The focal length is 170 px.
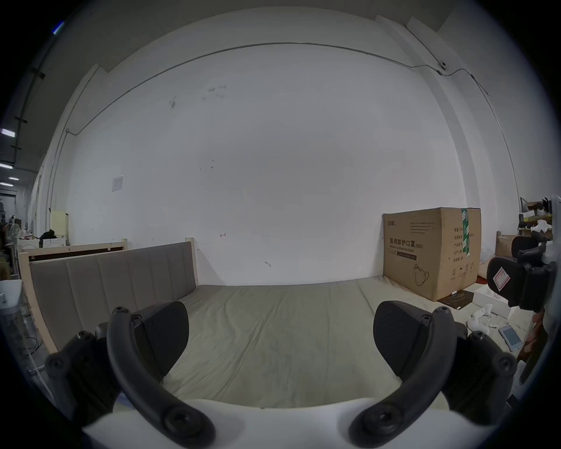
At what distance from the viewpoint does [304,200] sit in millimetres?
1201

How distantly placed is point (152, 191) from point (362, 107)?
2117 millimetres

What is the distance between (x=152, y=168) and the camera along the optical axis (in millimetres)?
1246

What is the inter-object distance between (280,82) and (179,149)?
45.31 inches

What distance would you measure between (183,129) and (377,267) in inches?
83.84

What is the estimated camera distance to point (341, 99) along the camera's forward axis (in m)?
1.18

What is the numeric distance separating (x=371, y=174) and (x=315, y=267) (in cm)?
87.0

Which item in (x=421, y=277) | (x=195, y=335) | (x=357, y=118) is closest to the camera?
(x=195, y=335)

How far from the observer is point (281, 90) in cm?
120.8

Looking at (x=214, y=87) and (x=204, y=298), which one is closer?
(x=204, y=298)

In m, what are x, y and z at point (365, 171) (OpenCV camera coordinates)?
(0.683, -0.434, 1.185)

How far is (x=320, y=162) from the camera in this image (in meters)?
1.20

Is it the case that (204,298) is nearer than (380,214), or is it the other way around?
(204,298)

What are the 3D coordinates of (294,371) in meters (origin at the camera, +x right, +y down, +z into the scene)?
(0.040, 0.432, 0.363)

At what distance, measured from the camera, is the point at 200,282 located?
1.22m

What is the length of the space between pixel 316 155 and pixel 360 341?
1.21m

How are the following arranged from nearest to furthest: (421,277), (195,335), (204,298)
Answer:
(195,335) < (421,277) < (204,298)

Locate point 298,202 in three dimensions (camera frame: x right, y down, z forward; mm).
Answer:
(131, -165, 1202)

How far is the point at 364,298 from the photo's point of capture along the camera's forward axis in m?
0.81

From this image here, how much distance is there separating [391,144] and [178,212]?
195.1cm

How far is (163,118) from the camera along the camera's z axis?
124.9 cm

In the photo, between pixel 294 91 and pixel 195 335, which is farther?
pixel 294 91

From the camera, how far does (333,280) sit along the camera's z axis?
1.19 meters
